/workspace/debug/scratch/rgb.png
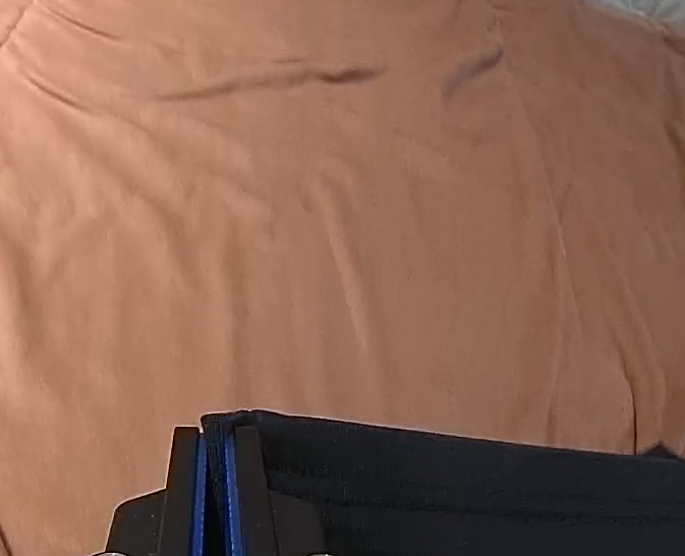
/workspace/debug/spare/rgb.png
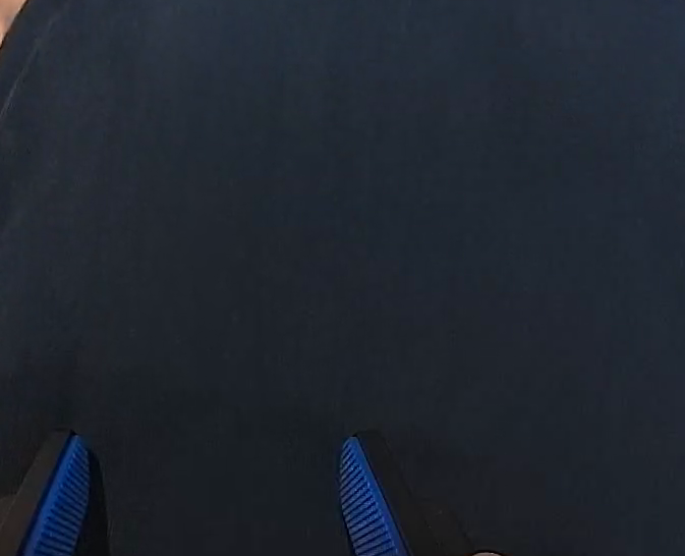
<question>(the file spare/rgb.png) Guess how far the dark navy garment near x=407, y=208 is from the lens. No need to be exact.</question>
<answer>The dark navy garment near x=407, y=208 sits 6 inches from the camera.</answer>
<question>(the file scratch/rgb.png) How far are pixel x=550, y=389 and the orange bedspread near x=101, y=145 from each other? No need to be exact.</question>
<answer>A string stretched from pixel x=550, y=389 to the orange bedspread near x=101, y=145 would measure 11 inches.</answer>
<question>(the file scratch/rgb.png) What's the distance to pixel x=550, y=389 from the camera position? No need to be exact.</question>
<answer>The estimated depth of pixel x=550, y=389 from the camera is 12 inches.</answer>
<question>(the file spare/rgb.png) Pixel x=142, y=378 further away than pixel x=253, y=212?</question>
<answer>No.</answer>
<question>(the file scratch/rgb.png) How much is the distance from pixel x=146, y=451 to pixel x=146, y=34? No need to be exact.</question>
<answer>The distance separating pixel x=146, y=451 and pixel x=146, y=34 is roughly 12 inches.</answer>
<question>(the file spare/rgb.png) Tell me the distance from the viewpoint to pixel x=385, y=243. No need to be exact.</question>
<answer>The camera is separated from pixel x=385, y=243 by 6 inches.</answer>
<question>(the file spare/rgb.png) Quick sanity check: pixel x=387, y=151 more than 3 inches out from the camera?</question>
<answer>Yes.</answer>
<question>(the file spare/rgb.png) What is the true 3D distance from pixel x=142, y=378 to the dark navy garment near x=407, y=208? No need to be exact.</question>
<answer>Measured point to point, pixel x=142, y=378 and the dark navy garment near x=407, y=208 are 3 inches apart.</answer>
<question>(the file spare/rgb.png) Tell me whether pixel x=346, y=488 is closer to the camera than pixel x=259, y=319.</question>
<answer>Yes.</answer>
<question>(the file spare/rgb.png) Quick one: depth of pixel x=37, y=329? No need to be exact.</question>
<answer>The distance from the camera to pixel x=37, y=329 is 5 inches.</answer>
